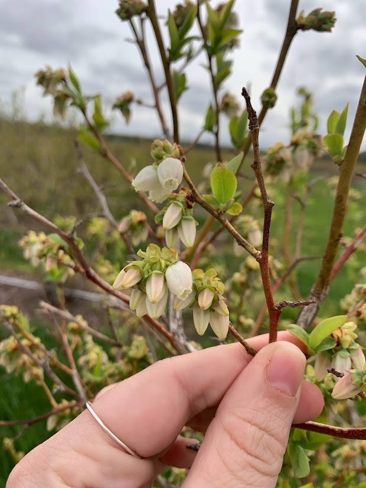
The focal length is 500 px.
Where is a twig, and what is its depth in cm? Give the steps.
Pixel: (266, 220)
Edge pixels: (243, 87), (275, 340)
Apparent size = √((275 − 243)² + (340 − 87)²) = 255 px
Real size ≈ 6.6 cm
Distance from the camera = focal length × real size / apparent size = 500 × 6.6 / 255 = 12.9 cm
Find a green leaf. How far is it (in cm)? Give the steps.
Pixel: (325, 329)
Edge pixels: (309, 343), (346, 315)
Apparent size = √((346 − 309)² + (343 − 315)²) = 46 px
Real size ≈ 1.3 cm
Distance from the camera = focal length × real size / apparent size = 500 × 1.3 / 46 = 14.1 cm
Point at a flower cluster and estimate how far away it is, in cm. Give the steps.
Pixel: (177, 220)
Edge pixels: (175, 193), (186, 246)
Apparent size = √((186 − 175)² + (246 − 193)²) = 54 px
Real size ≈ 1.5 cm
Distance from the camera = focal length × real size / apparent size = 500 × 1.5 / 54 = 13.9 cm
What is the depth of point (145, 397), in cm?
16.0
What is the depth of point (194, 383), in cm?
17.2
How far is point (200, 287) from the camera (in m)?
0.13
